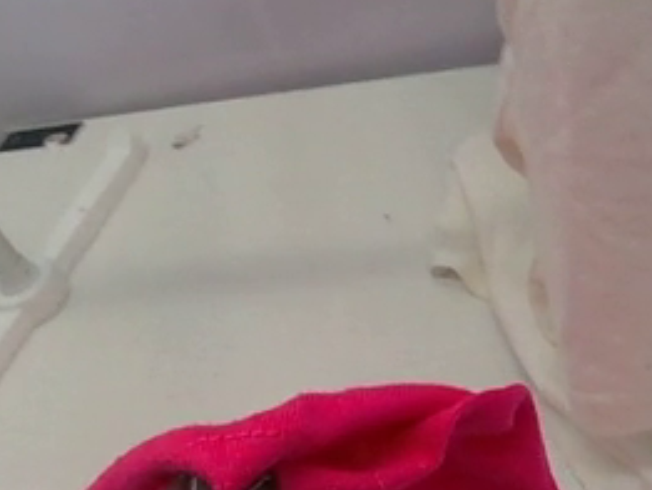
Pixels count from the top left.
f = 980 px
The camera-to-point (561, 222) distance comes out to thirty-seven centimetres.
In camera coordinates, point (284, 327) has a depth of sixty-six centimetres.
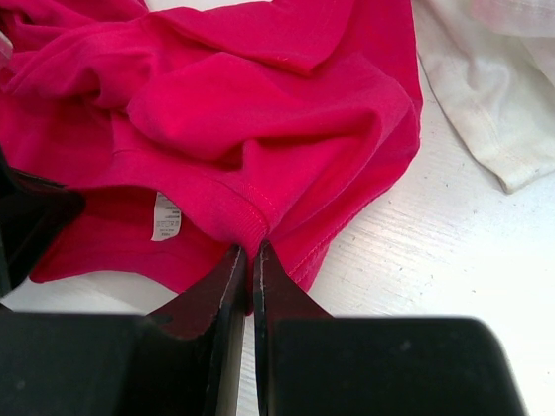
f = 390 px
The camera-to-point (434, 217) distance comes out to twenty-five centimetres.
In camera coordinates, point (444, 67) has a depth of twenty-six centimetres.
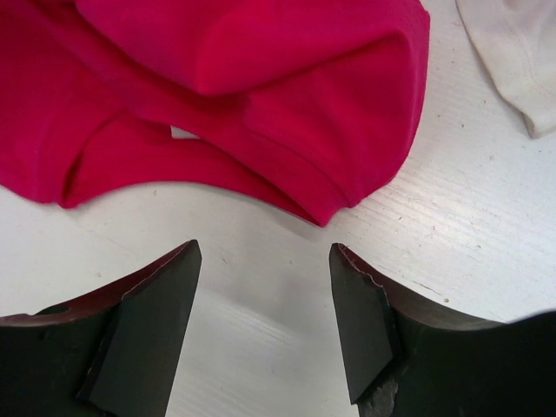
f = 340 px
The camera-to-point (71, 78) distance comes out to twenty-two centimetres.
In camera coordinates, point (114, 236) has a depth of twenty-two centimetres.
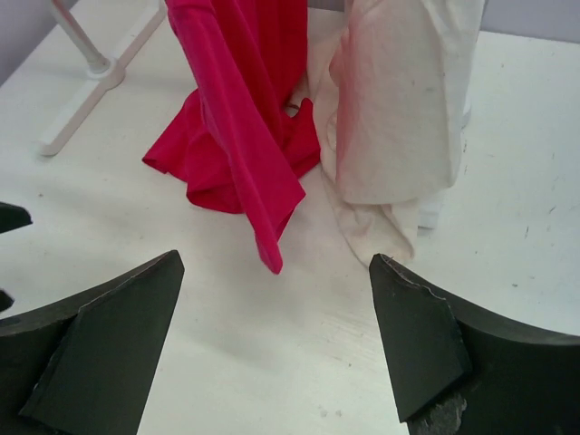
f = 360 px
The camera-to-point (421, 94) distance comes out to twenty-three centimetres.
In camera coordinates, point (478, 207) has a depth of forty-three centimetres.
